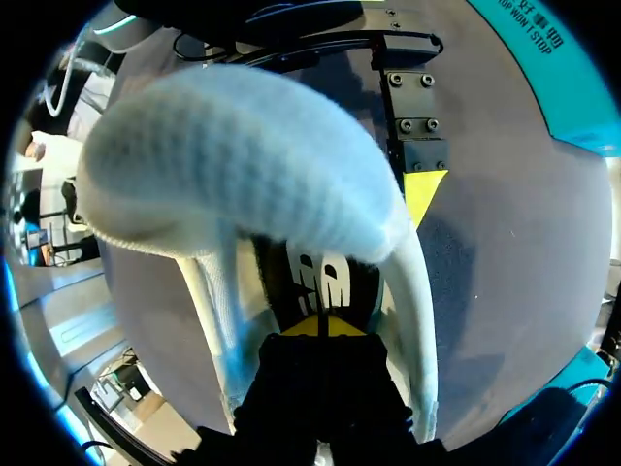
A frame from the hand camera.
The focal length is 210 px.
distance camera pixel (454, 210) Pixel (454, 210) is at a depth of 4.6 in.
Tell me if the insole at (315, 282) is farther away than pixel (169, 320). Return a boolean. false
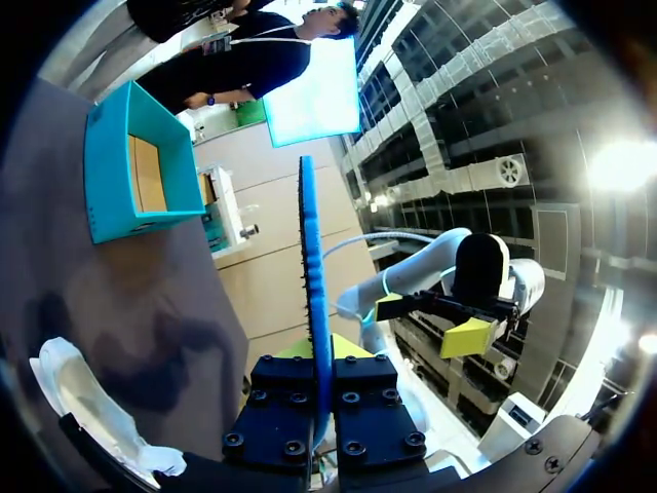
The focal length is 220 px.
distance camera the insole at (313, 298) The insole at (313, 298) is at a depth of 3.2 in.
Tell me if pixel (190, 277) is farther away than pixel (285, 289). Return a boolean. false
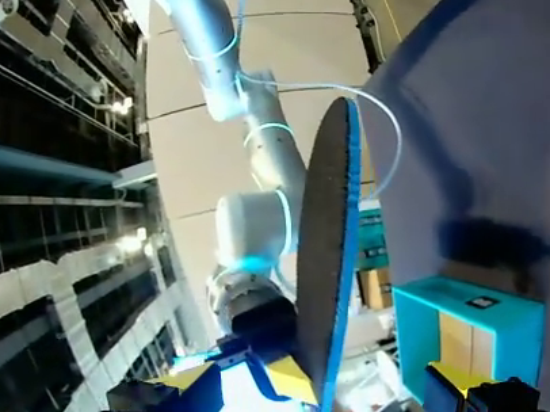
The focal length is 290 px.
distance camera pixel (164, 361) Pixel (164, 361) is at a depth of 247.3 in.
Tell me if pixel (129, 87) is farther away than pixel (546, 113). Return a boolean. true
